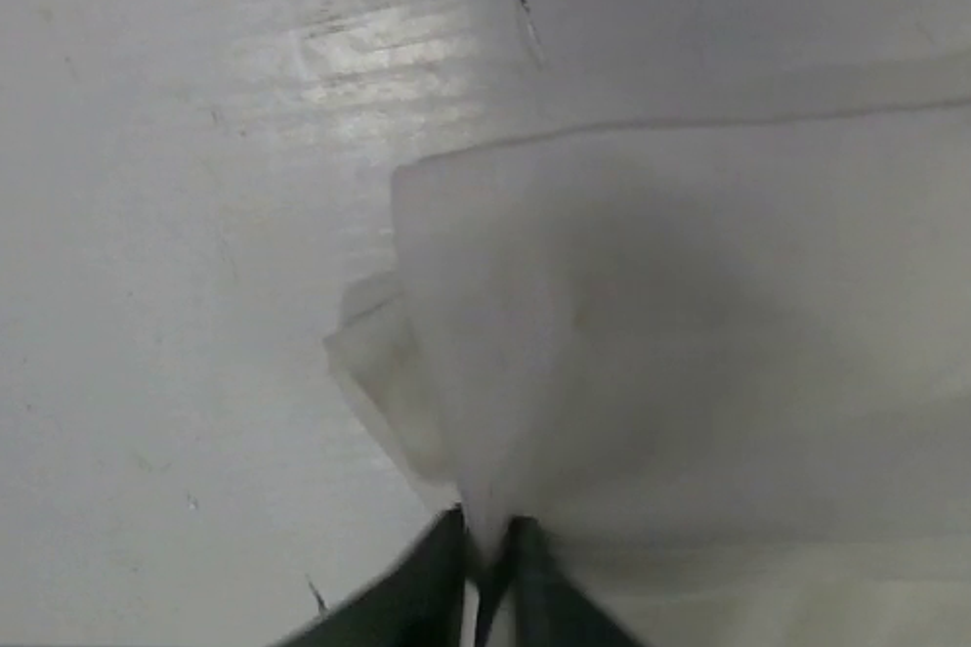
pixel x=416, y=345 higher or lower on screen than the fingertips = higher
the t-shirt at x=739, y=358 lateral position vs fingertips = 2.1 in to the right
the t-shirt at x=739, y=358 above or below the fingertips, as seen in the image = above
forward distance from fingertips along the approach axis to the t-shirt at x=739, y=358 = 1.5 in
